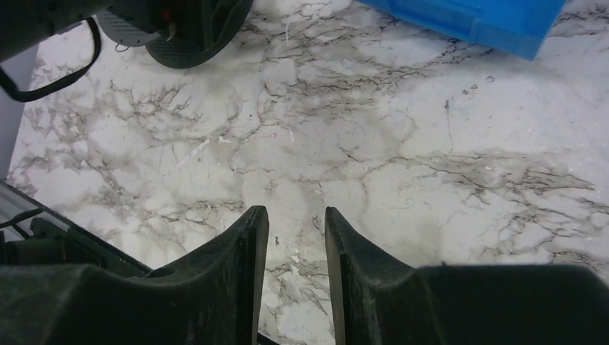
**What is the depth value of the surface at 1,157, in metres?**
around 0.595 meters

**Find the distance between the surface at 279,250 and the camera. In metres, please.**
around 0.306 meters

**From where the camera stands, is the surface at 403,258 or the surface at 43,19 closer?**
the surface at 43,19

**In terms of distance to the camera, which is greater: the surface at 268,204 or the surface at 505,236?**
the surface at 268,204

**From this vantage point, how far off is the surface at 557,256, in metres?**
around 0.210 meters

